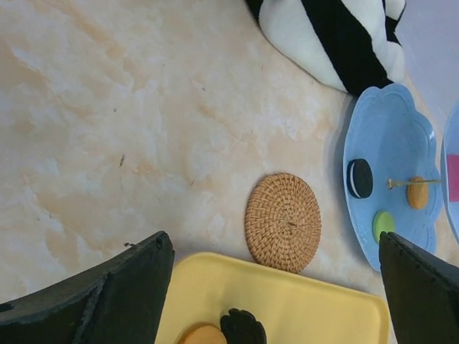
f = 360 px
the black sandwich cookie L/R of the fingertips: right
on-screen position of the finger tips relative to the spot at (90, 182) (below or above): below
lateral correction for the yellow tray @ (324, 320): 5 cm to the right
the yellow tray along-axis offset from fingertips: 6 cm
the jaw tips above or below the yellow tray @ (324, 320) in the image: above
